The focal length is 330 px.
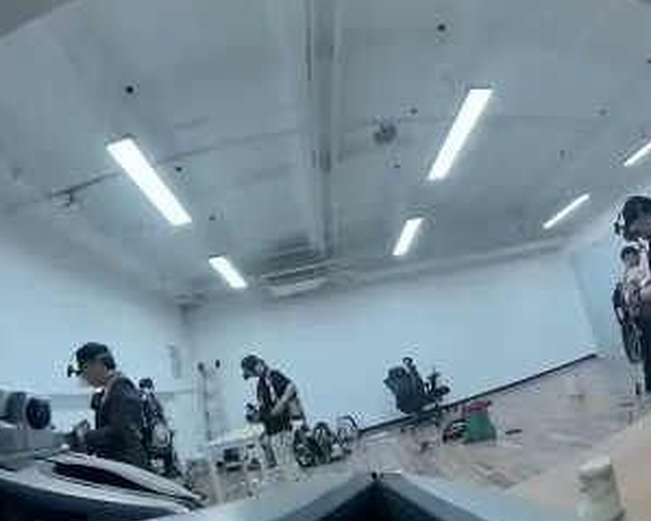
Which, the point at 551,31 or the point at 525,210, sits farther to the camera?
the point at 525,210

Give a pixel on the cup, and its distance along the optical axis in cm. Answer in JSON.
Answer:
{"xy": [599, 489], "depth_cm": 31.0}

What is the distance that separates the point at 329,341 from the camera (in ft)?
18.985

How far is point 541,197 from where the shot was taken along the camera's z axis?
5.654 m

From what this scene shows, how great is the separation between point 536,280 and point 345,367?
14.098ft

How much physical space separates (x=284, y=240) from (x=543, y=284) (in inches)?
204.44

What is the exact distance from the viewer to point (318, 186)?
4.019 m

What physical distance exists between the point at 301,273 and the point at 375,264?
4.411 feet

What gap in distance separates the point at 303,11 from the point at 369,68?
953 millimetres

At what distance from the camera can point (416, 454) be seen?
3.218 m

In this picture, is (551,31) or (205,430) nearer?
(551,31)

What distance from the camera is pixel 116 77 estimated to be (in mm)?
2192

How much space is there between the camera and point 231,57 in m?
2.369

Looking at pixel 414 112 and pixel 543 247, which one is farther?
pixel 543 247

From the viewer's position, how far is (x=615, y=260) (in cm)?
463.7

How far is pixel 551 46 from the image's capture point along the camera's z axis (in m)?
2.683

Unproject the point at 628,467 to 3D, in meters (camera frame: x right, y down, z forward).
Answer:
(0.573, 0.383, 0.385)

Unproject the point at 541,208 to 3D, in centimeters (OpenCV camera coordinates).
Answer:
(442.4, -122.3, 597.8)
